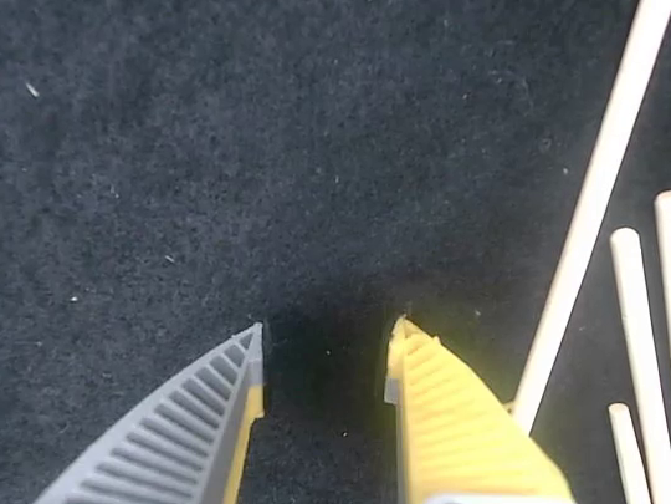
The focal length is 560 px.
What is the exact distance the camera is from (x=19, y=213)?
12.0 centimetres

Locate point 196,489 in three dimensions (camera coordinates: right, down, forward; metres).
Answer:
(-0.020, 0.035, 0.082)

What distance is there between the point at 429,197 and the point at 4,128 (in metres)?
0.089

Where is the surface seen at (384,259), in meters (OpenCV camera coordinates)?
(0.011, 0.002, 0.126)

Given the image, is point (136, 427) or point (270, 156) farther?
point (270, 156)

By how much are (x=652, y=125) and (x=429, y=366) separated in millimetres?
70

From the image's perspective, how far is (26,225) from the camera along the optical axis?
0.120m

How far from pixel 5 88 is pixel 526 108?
0.105 m

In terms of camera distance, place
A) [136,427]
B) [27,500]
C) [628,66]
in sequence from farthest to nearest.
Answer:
[27,500] → [628,66] → [136,427]

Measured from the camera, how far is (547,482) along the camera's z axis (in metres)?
0.082

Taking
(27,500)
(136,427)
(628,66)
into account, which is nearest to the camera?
(136,427)

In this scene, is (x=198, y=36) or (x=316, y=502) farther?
(x=316, y=502)

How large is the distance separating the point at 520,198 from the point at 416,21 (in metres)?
0.043

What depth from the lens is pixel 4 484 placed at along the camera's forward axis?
138mm

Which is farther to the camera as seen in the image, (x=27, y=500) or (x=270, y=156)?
(x=27, y=500)

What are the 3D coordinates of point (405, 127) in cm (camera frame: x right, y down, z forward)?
(1.5, -2.6, 11.8)

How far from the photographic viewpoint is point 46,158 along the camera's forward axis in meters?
0.117

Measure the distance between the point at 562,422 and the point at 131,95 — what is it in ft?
0.410

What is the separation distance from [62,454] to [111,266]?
0.051 m

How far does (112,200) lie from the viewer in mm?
120

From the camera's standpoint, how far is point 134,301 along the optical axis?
12.6cm

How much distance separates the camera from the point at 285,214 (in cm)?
12.2

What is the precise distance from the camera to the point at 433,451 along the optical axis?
0.289ft
